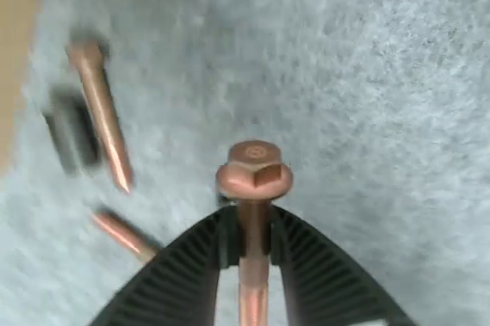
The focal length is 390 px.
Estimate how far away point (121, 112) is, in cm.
19.3
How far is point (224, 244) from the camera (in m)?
0.114
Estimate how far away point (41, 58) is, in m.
0.187
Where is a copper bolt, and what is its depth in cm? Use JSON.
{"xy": [84, 56], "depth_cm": 17.2}
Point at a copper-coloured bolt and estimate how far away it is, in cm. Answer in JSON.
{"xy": [114, 226], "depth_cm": 20.4}
